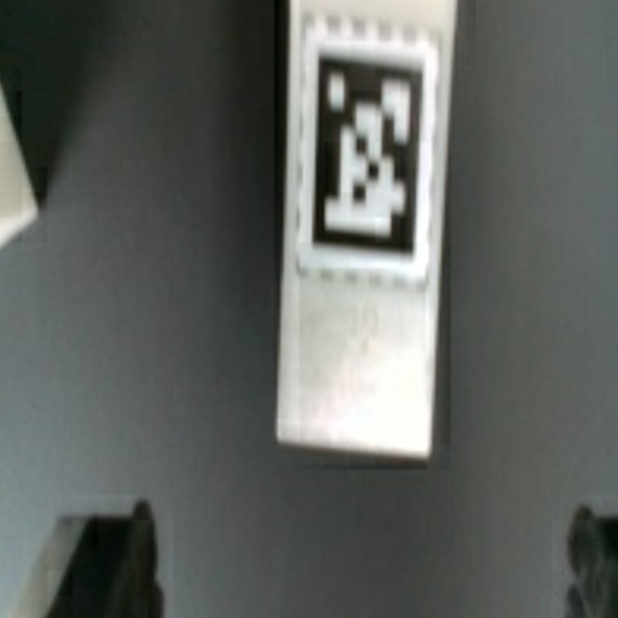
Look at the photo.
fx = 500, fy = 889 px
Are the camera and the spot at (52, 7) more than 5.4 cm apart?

yes

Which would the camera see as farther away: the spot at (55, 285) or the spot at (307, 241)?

the spot at (55, 285)

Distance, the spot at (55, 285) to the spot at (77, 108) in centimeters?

2.4 cm

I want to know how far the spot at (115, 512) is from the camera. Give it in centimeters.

12.6 cm

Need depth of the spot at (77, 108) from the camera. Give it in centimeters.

11.7 cm

